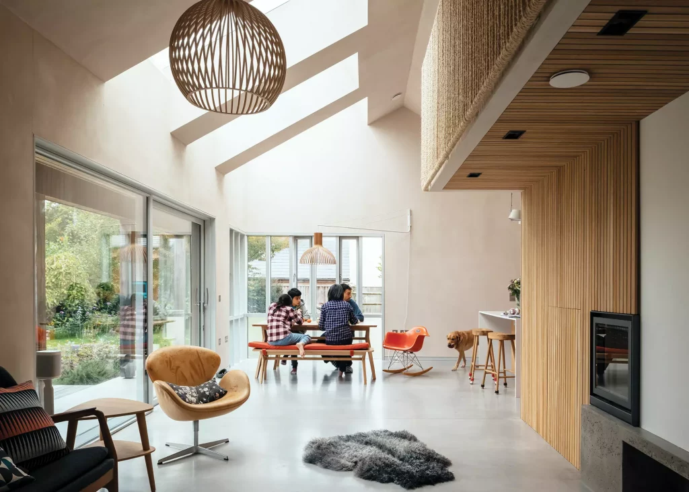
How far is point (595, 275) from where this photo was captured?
387 centimetres

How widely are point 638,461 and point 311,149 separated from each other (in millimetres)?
7612

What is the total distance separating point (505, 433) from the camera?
5.02m

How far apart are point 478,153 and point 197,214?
4.43 metres

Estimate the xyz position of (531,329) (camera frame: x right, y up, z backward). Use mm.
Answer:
(1812, -803, -5332)

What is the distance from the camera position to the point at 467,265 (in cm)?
969

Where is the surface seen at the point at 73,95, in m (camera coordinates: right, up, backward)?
(-1.95, 1.08, -3.95)

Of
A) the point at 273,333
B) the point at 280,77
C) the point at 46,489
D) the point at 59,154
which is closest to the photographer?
the point at 46,489

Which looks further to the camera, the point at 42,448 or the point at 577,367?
the point at 577,367

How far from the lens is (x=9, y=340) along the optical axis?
3270 millimetres

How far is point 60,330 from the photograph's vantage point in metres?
4.07

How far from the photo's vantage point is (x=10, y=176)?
10.7 ft

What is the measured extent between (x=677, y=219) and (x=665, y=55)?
1.00m

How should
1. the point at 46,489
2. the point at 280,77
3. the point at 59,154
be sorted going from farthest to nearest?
the point at 59,154 → the point at 280,77 → the point at 46,489

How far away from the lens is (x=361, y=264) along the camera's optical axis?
32.5ft

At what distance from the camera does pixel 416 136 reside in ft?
32.6

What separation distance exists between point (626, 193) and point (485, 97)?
52.6 inches

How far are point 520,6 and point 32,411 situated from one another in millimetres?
2901

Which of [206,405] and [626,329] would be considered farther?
[206,405]

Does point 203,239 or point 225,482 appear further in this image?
point 203,239

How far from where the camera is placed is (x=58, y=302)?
13.2ft

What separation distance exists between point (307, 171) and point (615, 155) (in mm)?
6766

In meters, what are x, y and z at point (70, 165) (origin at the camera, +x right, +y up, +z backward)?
(-2.07, 0.61, -4.17)
